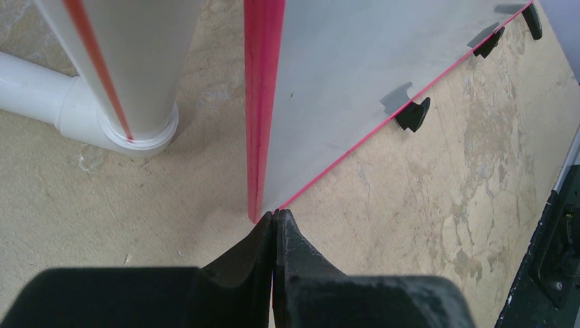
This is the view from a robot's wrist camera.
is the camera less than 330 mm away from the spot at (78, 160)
yes

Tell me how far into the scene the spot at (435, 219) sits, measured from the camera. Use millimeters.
approximately 285 mm

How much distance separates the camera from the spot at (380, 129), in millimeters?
approximately 264 mm

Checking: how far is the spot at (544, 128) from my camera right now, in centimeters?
approximately 40.1 cm

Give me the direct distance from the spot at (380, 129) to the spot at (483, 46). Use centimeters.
approximately 19.0 cm

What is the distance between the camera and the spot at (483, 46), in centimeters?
approximately 33.6 cm

